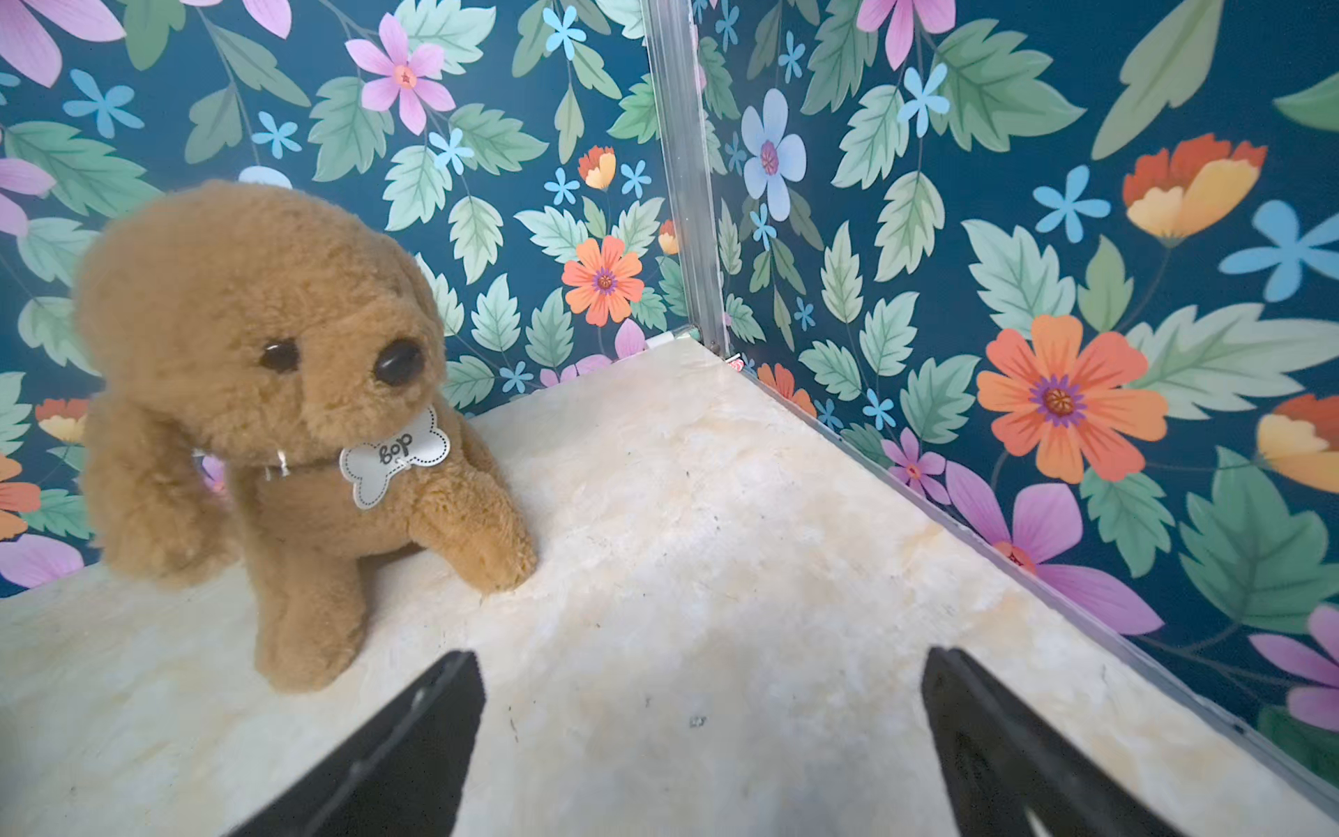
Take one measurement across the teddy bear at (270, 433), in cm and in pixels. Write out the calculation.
True size ≈ 21.8 cm
Endpoints: (174, 193), (357, 650)
Size in the image = √((357 - 174)² + (650 - 193)²) = 492 px
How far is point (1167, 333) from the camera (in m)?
0.196
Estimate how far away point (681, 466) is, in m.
0.361
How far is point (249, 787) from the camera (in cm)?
21.6
